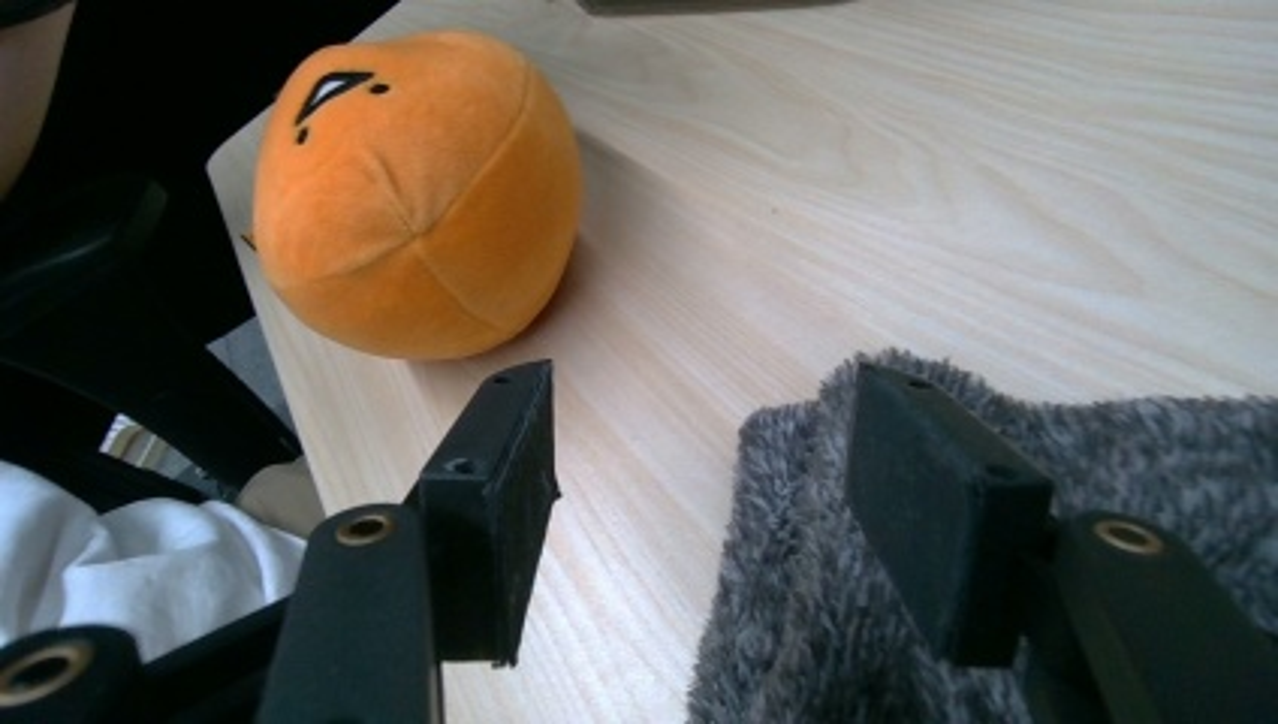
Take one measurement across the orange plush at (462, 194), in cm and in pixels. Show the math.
Physical size ~ 10.3 cm
Edges: (254, 194), (580, 194)
Size in the image = 580 - 254 = 326 px
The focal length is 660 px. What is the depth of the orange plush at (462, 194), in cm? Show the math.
Distance from the camera = focal length * physical size / size in the image = 660 * 10.3 / 326 = 20.9 cm
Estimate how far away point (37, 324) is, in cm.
39.9
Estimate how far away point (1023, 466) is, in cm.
7.0
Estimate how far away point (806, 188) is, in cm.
24.5
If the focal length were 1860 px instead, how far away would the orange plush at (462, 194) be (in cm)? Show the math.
Distance from the camera = focal length * physical size / size in the image = 1860 * 10.3 / 326 = 58.8 cm
